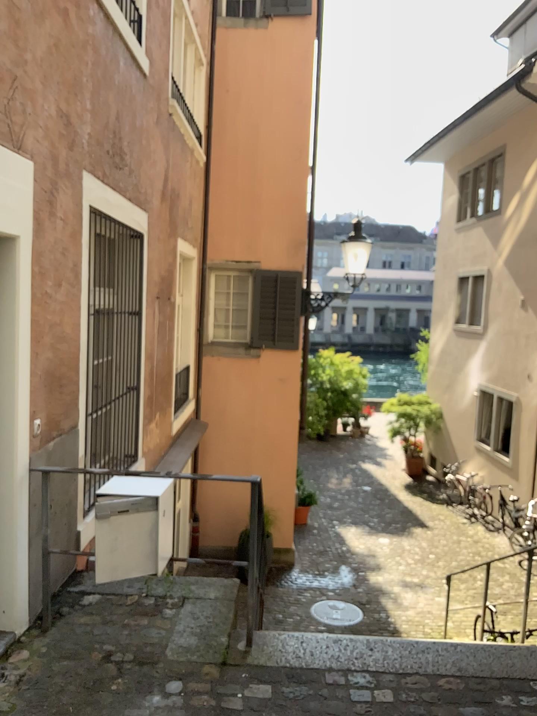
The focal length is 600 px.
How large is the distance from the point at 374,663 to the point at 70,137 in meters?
3.33

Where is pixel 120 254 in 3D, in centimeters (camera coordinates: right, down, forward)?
(-115, -78, 465)

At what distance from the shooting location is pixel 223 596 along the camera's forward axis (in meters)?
3.62

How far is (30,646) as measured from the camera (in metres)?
3.07

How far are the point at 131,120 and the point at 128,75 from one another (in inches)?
13.0

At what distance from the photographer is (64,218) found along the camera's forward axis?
3.49 meters

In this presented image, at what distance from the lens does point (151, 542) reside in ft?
9.37

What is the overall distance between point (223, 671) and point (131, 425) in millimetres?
2385

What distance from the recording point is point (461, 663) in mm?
3082

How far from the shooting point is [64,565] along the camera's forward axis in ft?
12.1

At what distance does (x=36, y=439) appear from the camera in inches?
128

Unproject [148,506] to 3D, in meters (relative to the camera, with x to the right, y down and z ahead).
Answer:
(-0.57, 0.71, 2.84)

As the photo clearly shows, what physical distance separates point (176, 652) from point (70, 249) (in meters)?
2.31

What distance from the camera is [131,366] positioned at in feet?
16.1

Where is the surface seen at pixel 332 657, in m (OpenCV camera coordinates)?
(0.32, 1.54, 3.08)

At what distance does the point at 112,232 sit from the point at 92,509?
2390 mm

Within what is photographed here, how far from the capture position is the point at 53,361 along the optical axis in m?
3.43
